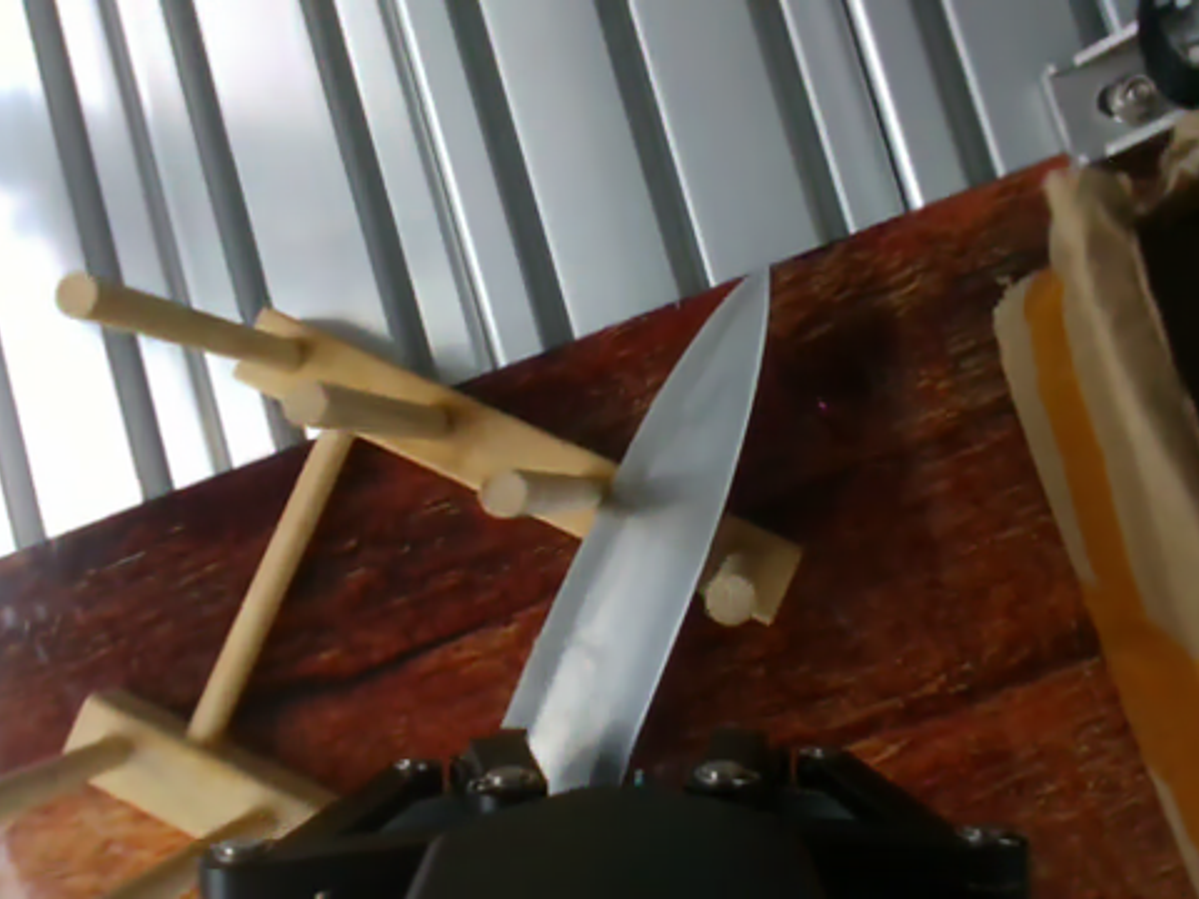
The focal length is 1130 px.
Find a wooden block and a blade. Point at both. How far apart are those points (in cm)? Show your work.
Wooden block: pixel (198, 785), depth ~ 29.4 cm
Blade: pixel (605, 645), depth ~ 27.5 cm
Offset in the image plane ~ 11.3 cm
Depth offset = 29.4 - 27.5 = 1.9 cm
Distance = sqrt(offset in the image plane**2 + depth offset**2) = sqrt(11.3**2 + 1.9**2) = 11.5 cm
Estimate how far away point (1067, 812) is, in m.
0.286
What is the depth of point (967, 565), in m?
0.293
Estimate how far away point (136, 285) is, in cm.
32.4
